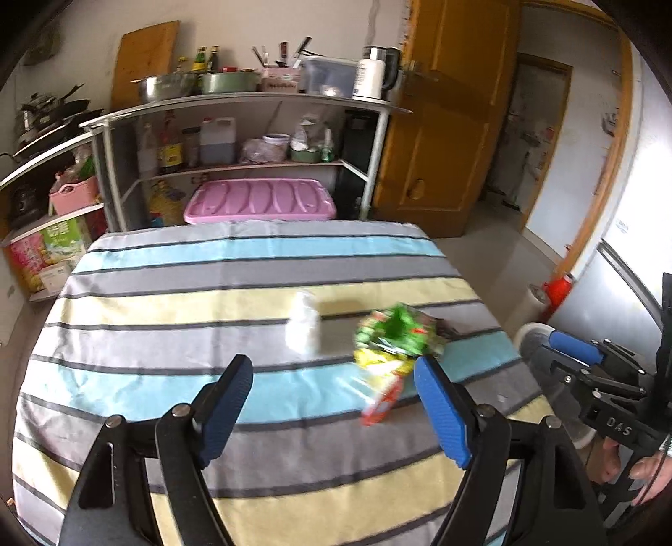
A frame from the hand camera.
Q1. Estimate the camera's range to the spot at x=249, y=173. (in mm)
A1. ~1070 mm

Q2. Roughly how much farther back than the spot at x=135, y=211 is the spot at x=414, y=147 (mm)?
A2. ~199 mm

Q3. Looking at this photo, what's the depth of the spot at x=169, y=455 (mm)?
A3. ~48 mm

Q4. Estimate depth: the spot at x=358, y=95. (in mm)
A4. ~743 mm

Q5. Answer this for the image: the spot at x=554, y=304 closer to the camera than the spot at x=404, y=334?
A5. No

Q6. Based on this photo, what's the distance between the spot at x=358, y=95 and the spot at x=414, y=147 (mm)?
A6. ~438 mm

